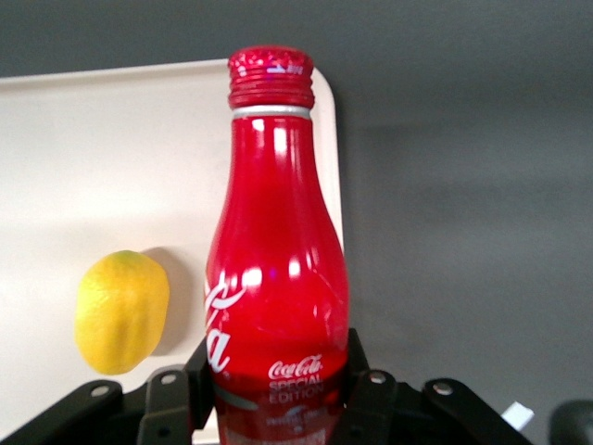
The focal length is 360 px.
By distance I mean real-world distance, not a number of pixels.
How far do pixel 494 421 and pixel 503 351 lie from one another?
207mm

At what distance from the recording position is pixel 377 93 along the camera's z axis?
0.234m

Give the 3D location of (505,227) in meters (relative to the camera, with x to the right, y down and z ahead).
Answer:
(0.142, 0.003, 0.246)

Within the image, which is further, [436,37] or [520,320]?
[520,320]

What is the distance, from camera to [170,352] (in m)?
0.261

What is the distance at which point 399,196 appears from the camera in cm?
24.4

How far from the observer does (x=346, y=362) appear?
0.399 feet

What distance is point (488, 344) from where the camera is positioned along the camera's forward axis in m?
0.259

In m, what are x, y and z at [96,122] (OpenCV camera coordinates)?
(-0.137, -0.067, 0.238)

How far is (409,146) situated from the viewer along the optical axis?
9.41 inches

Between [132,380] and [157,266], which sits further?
[132,380]

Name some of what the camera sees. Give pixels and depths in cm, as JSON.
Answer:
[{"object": "tray", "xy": [111, 149], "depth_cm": 24.1}]

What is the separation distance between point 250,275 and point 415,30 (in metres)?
0.206

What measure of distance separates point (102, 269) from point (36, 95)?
0.421 feet

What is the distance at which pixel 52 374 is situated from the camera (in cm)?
26.4

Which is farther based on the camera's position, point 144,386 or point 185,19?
point 185,19

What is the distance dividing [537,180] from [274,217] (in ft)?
0.718

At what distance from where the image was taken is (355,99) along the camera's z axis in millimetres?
235
